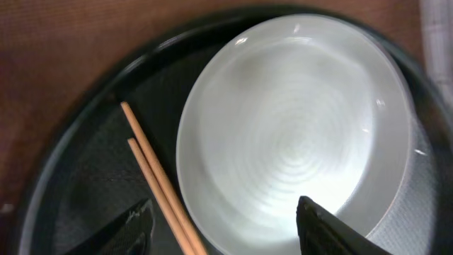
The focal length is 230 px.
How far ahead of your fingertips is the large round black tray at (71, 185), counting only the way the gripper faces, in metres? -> 0.050 metres
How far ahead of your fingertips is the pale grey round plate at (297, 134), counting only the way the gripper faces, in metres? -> 0.095 metres
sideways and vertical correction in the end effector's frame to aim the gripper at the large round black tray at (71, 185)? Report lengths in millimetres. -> 104 millimetres left, then 30 millimetres down
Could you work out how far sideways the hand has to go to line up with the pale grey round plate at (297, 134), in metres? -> 0.058 metres right
